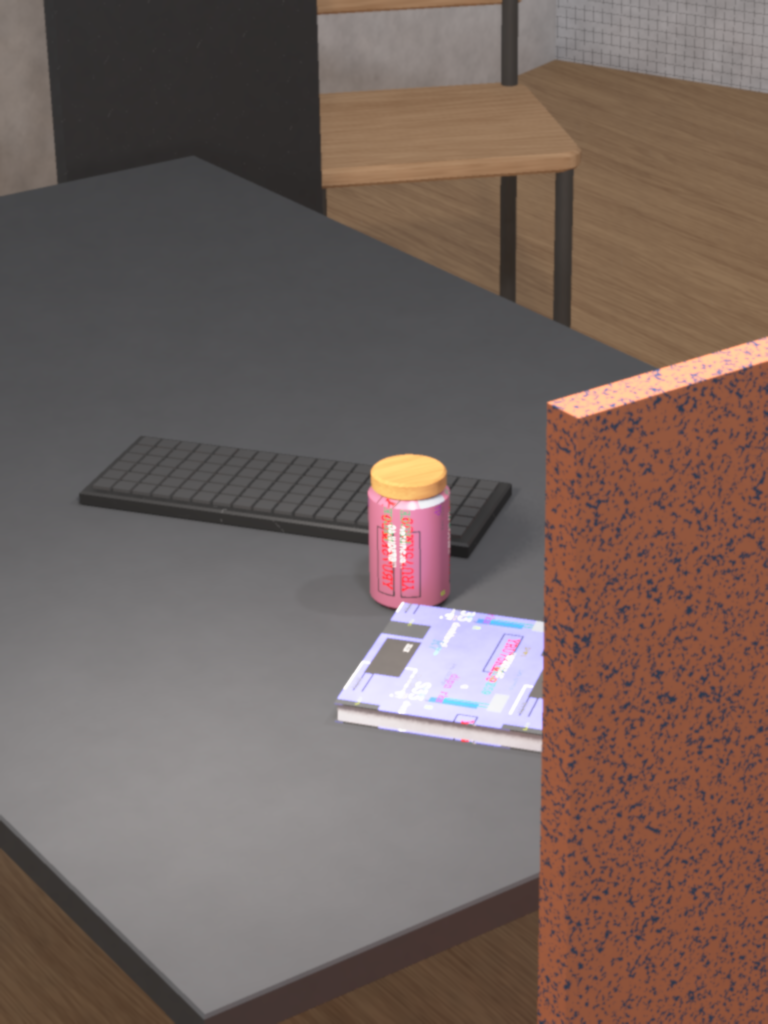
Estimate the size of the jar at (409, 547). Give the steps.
Real size ≈ 11.7 cm
Edges: (409, 455), (409, 602)
Size in the image = 602 − 455 = 147 px
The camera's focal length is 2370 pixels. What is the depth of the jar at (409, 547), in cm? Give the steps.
Distance = focal length × real size / size in the image = 2370 × 11.7 / 147 = 188.6 cm
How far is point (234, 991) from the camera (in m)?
1.458
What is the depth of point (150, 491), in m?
2.076
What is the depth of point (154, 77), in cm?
327.0
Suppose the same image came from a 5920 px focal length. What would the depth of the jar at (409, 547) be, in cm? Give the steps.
Distance = focal length × real size / size in the image = 5920 × 11.7 / 147 = 471.2 cm
